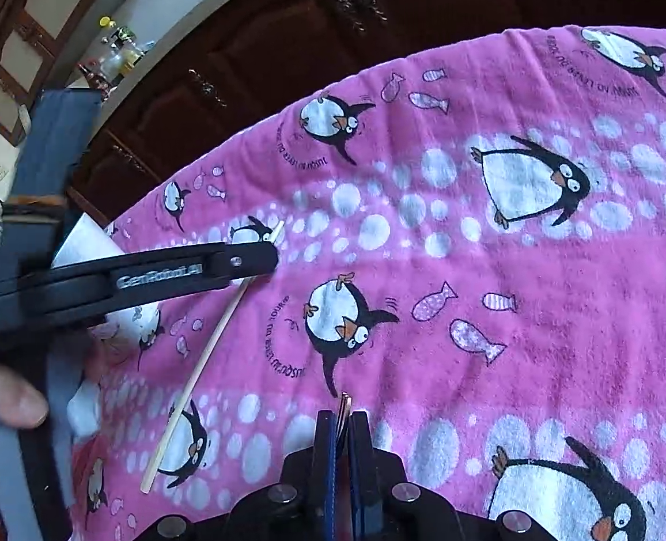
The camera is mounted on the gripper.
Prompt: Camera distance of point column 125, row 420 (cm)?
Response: 21.5 centimetres

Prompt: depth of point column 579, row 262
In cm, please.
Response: 11.5 centimetres

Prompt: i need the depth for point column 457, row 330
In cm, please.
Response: 12.6 centimetres

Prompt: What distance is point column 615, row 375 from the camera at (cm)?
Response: 8.1 centimetres

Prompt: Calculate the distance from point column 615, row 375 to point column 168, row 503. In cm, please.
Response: 20.9 centimetres

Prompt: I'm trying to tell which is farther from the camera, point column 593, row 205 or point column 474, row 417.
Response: point column 593, row 205

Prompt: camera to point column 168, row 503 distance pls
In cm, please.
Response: 14.3 centimetres

